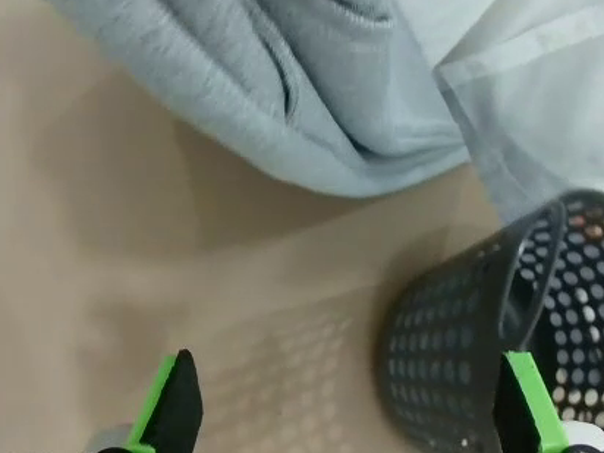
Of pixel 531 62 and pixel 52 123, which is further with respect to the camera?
pixel 531 62

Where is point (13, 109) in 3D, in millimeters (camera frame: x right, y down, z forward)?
(-254, -100, 410)

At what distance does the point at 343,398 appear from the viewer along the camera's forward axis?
1.499 ft

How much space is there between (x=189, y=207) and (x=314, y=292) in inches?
5.19

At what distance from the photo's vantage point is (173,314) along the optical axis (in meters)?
0.425

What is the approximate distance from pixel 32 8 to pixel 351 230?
1.225 feet

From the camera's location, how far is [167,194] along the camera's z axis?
443 millimetres

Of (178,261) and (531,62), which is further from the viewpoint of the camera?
(531,62)

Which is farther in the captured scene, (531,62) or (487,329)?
(531,62)

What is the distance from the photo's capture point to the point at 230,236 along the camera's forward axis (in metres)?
0.454

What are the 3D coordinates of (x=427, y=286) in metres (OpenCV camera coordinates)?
(0.102, 0.050, 0.424)

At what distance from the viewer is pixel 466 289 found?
13.31 inches

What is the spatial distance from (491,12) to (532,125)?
0.142 meters

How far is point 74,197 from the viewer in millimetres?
416

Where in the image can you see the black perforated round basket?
(549,321)

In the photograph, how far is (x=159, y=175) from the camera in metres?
0.444

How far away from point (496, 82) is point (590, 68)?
0.374 ft

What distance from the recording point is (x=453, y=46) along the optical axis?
1.762 feet
